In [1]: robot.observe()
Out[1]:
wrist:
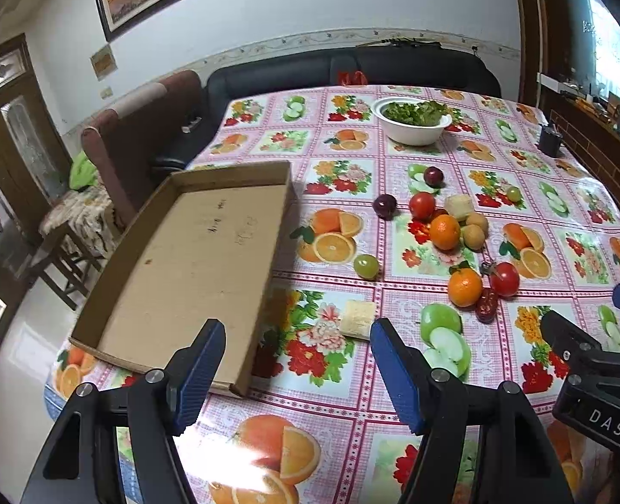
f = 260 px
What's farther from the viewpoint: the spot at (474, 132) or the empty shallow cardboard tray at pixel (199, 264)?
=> The spot at (474, 132)
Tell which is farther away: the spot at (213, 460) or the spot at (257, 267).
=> The spot at (257, 267)
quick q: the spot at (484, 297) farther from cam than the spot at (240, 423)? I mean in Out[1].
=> Yes
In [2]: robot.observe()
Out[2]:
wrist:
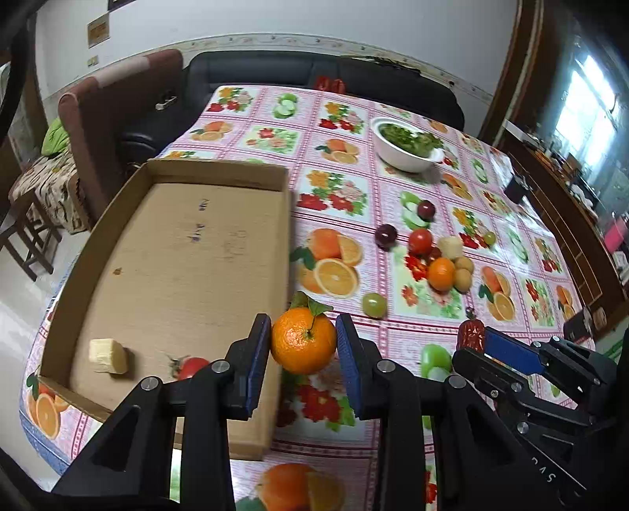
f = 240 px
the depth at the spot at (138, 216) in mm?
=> 249 mm
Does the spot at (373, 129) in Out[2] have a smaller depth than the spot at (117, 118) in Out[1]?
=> Yes
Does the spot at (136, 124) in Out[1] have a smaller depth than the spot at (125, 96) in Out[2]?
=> No
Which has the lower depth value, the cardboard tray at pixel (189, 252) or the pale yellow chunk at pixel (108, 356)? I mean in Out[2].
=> The pale yellow chunk
